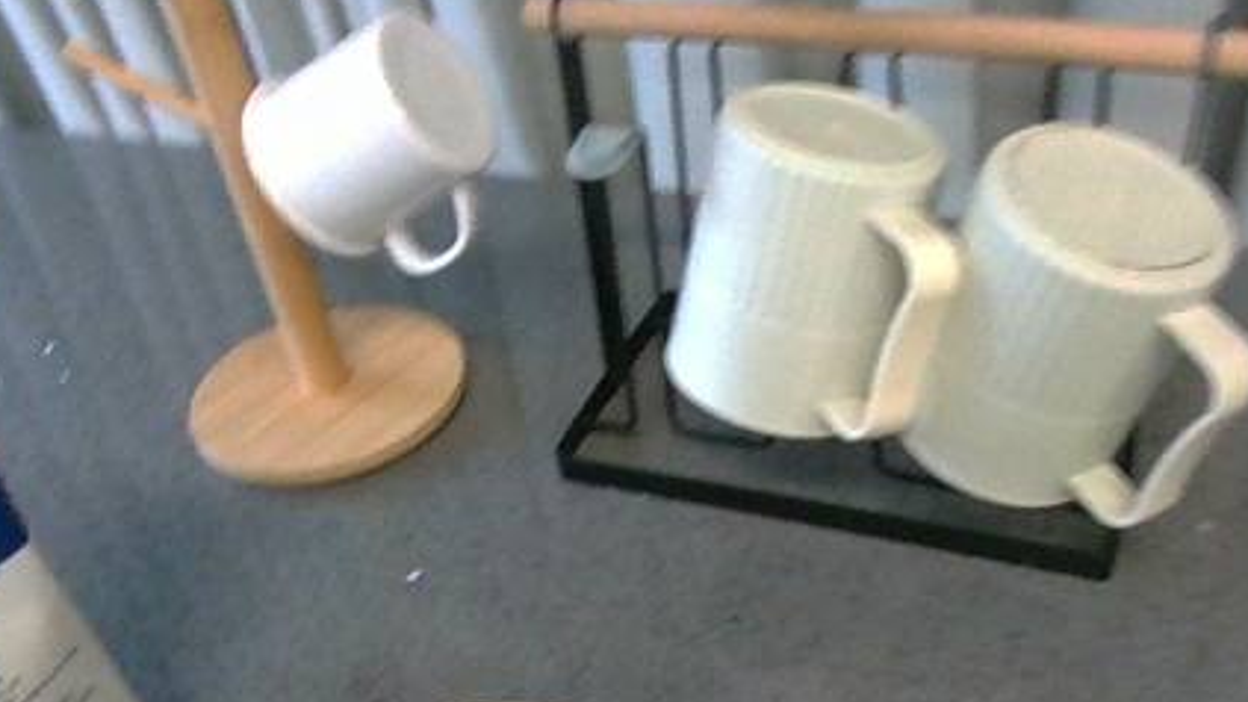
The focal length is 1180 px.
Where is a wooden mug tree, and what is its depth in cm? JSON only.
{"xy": [334, 390], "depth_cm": 54.9}
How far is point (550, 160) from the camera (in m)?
0.712
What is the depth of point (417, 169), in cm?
43.6
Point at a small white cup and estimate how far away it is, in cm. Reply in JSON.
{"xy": [821, 278], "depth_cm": 37.2}
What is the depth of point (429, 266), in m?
0.478
